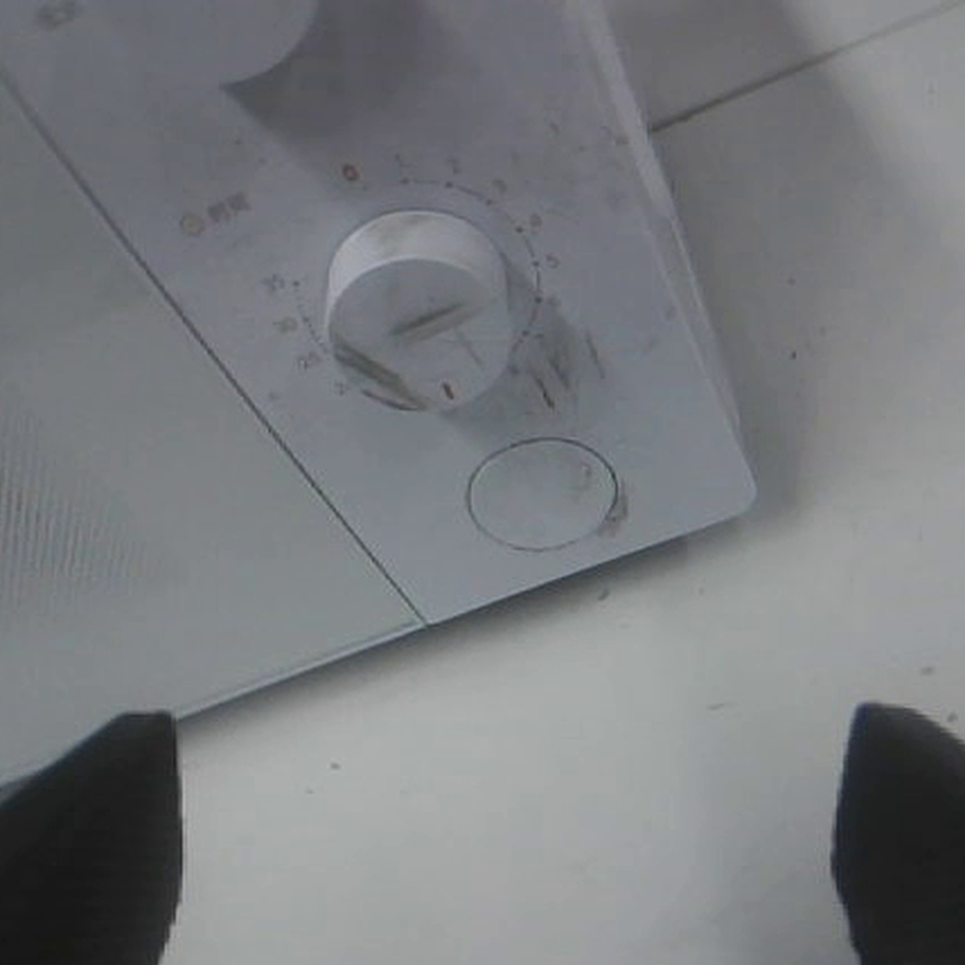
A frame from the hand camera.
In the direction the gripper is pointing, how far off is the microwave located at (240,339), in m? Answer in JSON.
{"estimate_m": 0.130}

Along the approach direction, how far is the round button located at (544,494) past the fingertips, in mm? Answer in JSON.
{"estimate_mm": 147}

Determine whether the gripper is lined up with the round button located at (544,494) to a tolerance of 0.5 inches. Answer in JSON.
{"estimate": false}

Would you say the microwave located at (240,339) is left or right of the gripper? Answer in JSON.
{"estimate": "left"}

